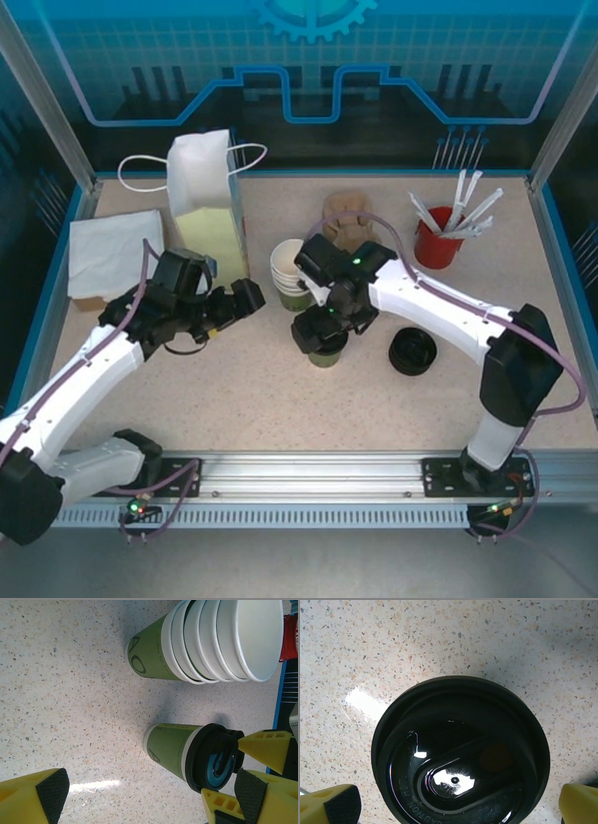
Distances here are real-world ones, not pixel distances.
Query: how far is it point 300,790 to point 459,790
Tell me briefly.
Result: About 10 inches apart.
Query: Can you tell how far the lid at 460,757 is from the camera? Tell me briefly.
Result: Roughly 3 inches from the viewpoint.
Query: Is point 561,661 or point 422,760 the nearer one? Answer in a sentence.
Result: The nearer one is point 422,760.
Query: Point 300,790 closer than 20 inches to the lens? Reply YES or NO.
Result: YES
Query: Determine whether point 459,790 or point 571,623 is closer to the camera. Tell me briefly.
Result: Point 459,790, I think.
